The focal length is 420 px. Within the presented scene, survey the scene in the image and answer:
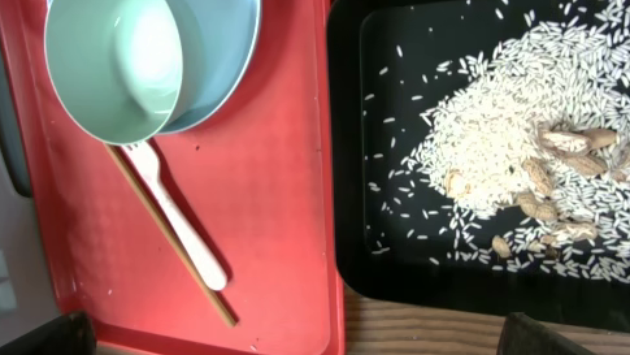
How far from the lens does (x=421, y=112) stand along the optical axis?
0.26 meters

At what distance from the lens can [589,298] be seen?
0.811 ft

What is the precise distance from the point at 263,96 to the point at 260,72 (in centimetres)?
1.7

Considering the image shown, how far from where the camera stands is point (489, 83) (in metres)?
0.25

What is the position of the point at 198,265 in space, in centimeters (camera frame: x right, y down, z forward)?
(-9.7, 7.3, 34.4)

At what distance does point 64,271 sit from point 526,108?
42.6 centimetres

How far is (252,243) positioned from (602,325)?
0.23 m

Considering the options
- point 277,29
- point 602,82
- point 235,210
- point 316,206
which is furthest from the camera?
point 235,210

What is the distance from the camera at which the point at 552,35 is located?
0.763 feet

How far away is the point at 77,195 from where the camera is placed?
381 mm

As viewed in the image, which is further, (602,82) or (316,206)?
(316,206)

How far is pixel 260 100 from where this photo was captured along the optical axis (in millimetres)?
298

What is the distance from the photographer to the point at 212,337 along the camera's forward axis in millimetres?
366

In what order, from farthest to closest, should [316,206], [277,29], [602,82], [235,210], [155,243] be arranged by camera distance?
[155,243], [235,210], [316,206], [277,29], [602,82]

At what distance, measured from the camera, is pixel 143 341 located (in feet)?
1.28

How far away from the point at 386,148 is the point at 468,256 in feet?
0.29

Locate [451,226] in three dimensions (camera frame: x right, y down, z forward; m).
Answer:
(0.087, 0.032, 0.275)

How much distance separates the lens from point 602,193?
242 millimetres

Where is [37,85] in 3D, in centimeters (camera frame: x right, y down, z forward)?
(-25.1, -8.3, 36.6)

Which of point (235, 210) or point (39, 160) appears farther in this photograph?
point (39, 160)

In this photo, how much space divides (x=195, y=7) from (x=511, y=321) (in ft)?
0.91

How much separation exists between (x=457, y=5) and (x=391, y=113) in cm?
7.2

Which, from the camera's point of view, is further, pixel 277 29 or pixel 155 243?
pixel 155 243
